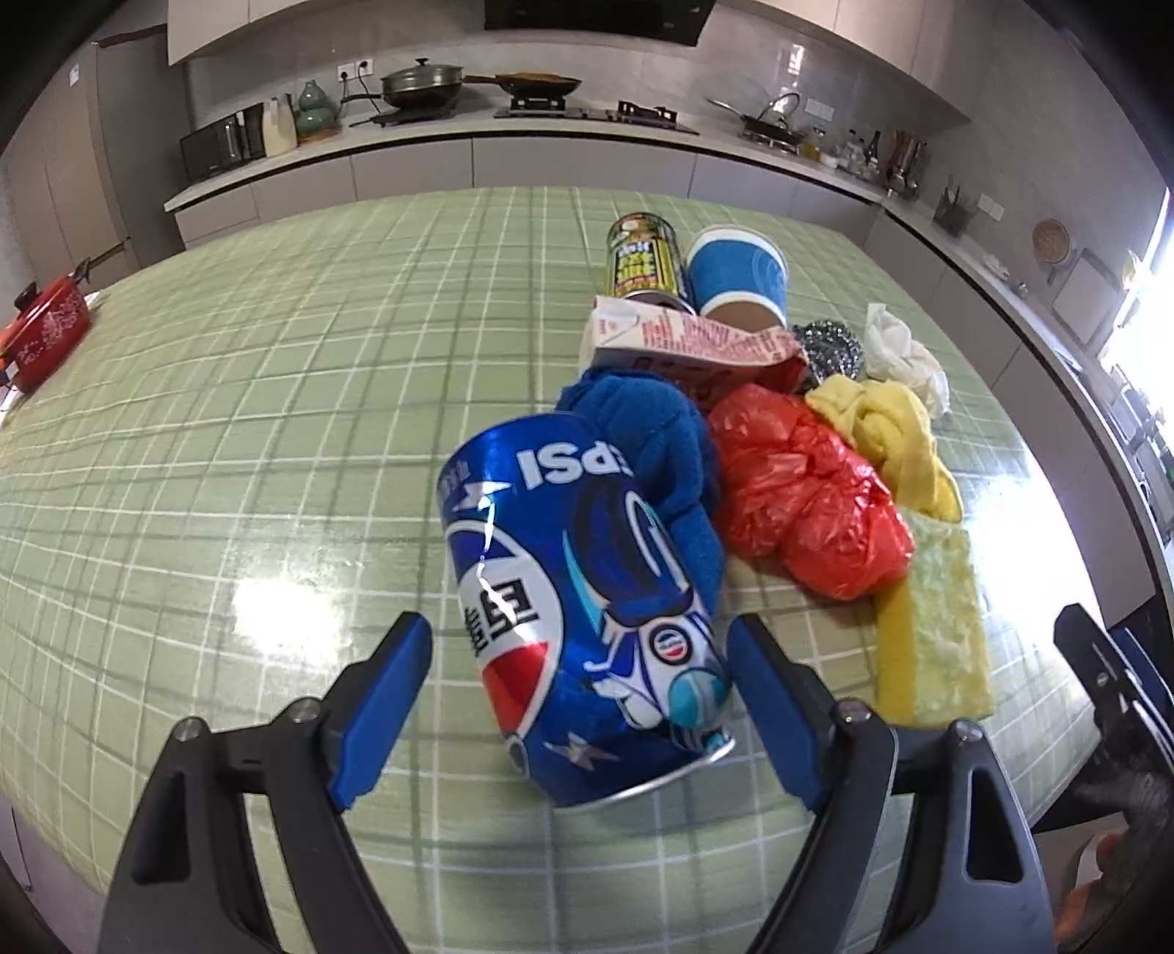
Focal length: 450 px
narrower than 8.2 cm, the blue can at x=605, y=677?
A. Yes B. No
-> A
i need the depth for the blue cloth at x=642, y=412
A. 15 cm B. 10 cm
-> A
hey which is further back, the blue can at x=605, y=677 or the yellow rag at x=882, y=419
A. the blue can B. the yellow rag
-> B
